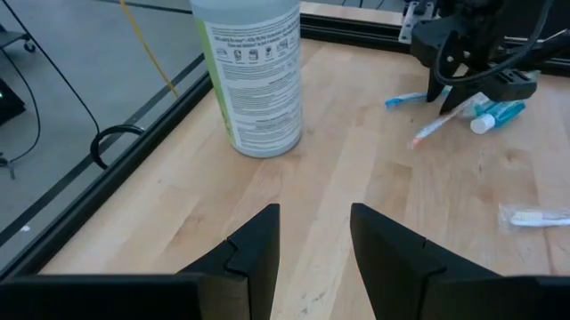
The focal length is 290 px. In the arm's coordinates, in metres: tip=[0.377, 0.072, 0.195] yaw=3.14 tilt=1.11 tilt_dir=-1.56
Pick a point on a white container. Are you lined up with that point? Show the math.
White container: at (248, 28)
Spot straight below the gripper: below the picture
Gap right in the picture ~ -0.046 m
Gap up in the picture ~ 0.204 m
Picture right, in the arm's axes = (cos(yaw), sin(yaw)) = (cos(3.14), sin(3.14)) = (-1.000, 0.002)
Picture up, in the arm's axes = (-sin(yaw), cos(yaw)) = (-0.002, -1.000)
Move = gap right * picture right + gap up * picture up = -0.046 * (-1.000, 0.002) + 0.204 * (-0.002, -1.000) = (0.046, -0.204) m
Goal = tip + move = (0.377, 0.072) + (0.046, -0.204) = (0.423, -0.132) m
Distance to move = sqrt(0.046**2 + (-0.204)**2) = 0.209 m
Lined up (within 0.02 m)? 0.209 >= 0.02, so no
